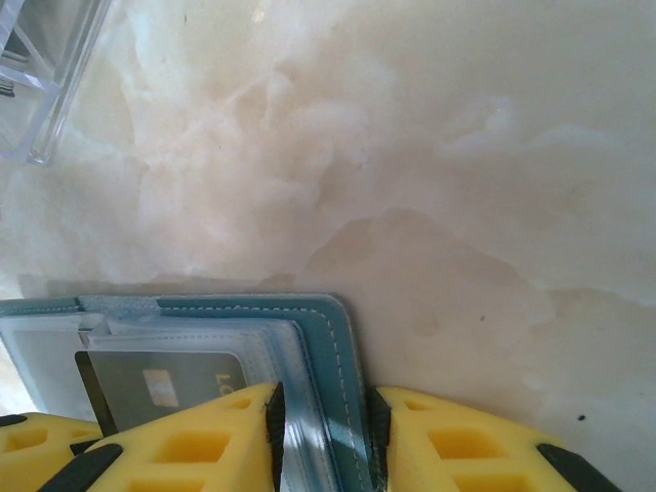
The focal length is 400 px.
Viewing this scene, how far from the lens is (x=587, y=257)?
2.44 inches

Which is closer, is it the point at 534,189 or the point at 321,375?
the point at 534,189

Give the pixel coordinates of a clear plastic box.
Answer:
(41, 91)

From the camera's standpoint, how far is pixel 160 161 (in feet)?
0.331

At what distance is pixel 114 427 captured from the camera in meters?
0.125

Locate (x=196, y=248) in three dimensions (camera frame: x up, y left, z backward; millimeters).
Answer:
(0, 34, -105)

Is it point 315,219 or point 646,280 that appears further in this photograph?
point 315,219

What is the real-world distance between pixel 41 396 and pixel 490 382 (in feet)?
0.551

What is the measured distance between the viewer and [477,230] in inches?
2.71

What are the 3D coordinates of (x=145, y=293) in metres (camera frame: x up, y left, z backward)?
(-0.013, 0.056, -0.123)

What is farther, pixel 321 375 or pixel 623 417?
pixel 321 375

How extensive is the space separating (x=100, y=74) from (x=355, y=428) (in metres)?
0.107

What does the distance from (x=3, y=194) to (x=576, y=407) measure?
0.187m

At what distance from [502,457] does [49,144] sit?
0.142 metres

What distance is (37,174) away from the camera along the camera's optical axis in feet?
0.430

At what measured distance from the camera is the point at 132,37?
0.303 ft

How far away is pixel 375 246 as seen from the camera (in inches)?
3.12

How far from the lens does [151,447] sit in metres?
0.064
